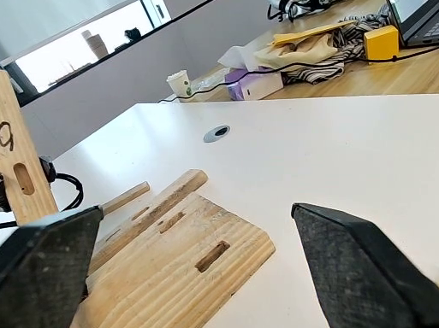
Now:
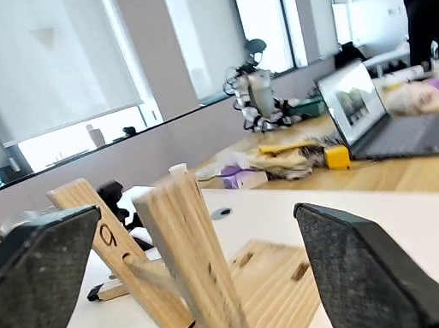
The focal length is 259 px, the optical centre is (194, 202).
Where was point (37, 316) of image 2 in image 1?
on the gripper
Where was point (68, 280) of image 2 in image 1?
on the gripper
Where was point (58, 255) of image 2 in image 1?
on the gripper
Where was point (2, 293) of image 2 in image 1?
on the gripper
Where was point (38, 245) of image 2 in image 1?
on the gripper
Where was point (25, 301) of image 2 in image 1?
on the gripper
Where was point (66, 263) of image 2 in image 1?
on the gripper
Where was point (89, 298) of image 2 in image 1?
hidden
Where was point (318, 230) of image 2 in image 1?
on the gripper
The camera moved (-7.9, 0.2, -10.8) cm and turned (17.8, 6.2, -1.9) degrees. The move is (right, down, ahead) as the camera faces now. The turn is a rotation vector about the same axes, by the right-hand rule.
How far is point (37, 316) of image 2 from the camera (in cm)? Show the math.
Match in image 1: it moves with the camera, so can't triangulate
Estimated depth ~ 6.4 cm
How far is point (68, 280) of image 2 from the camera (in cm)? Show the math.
Match in image 1: it moves with the camera, so can't triangulate
Estimated depth ~ 7.7 cm
